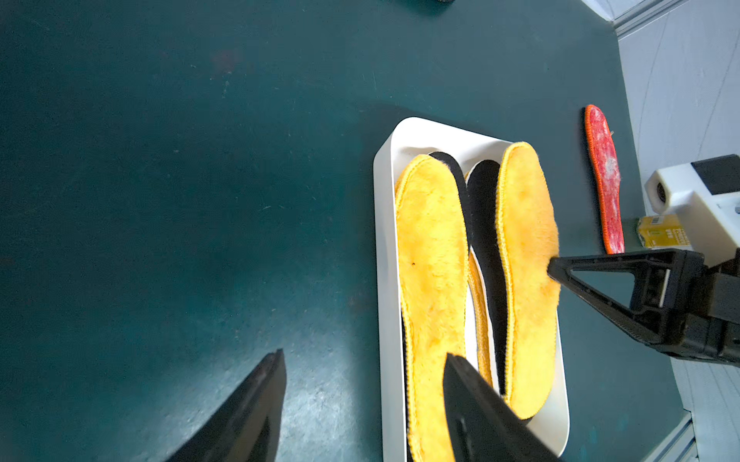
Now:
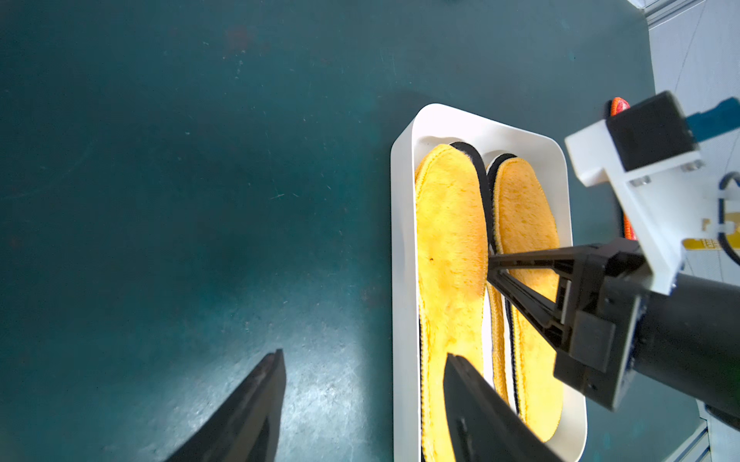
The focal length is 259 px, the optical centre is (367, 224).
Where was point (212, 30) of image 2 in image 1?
[199, 54]
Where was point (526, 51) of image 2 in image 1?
[501, 63]
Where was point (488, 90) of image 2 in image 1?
[466, 102]
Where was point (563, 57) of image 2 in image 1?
[537, 68]
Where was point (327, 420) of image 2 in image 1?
[317, 423]
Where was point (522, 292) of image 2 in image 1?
moved
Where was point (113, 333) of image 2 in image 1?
[105, 345]
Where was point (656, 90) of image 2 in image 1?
[627, 97]
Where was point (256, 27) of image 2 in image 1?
[241, 49]
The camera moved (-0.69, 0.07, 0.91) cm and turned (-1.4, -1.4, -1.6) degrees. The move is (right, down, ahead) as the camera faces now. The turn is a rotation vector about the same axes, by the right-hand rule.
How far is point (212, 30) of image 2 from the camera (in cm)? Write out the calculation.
In image 1: (199, 54)
Lens distortion: small, but non-square pixels can throw off triangulation
Depth by eye ≈ 15.7 cm
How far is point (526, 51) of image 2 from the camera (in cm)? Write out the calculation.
In image 1: (501, 63)
Lens distortion: small, but non-square pixels can throw off triangulation
Depth by eye ≈ 30.2 cm
